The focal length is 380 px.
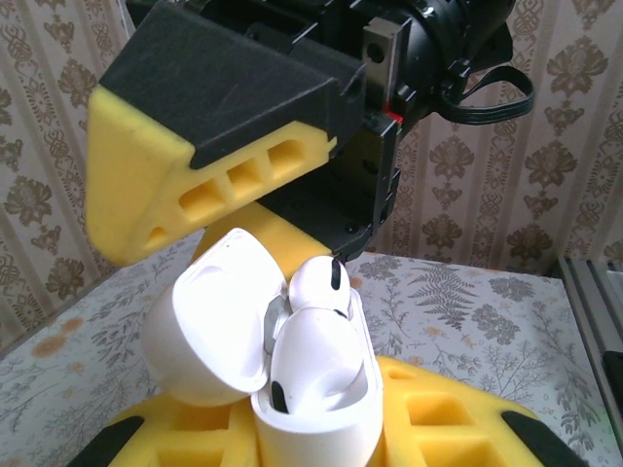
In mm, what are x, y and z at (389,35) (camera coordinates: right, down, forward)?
(20, -53, 100)

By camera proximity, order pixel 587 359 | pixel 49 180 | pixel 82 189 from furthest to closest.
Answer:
pixel 82 189
pixel 49 180
pixel 587 359

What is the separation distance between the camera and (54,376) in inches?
18.16

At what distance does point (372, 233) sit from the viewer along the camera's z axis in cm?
16.3

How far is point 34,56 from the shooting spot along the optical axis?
519mm

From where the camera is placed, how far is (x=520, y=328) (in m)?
0.492

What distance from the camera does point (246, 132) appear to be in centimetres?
7.9

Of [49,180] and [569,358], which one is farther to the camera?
[49,180]

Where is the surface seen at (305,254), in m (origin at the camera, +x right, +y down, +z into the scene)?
(-0.004, 0.008, 0.150)

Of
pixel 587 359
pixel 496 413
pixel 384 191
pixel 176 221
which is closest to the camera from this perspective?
pixel 496 413

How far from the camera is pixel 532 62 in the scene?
0.505 m

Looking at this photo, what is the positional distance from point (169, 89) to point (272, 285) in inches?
1.95

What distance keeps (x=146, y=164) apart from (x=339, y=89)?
4.6 cm

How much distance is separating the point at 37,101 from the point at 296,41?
598 mm

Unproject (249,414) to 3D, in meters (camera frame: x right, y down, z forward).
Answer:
(-0.010, 0.029, 0.061)

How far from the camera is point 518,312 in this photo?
1.695 ft

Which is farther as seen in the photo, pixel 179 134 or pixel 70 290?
pixel 70 290

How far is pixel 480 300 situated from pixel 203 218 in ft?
1.743

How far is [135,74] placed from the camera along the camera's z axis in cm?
8.7

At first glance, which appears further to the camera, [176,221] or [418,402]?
[176,221]

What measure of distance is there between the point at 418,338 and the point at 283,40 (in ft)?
1.488

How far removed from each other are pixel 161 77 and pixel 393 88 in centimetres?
6.8

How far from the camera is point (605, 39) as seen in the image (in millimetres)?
468
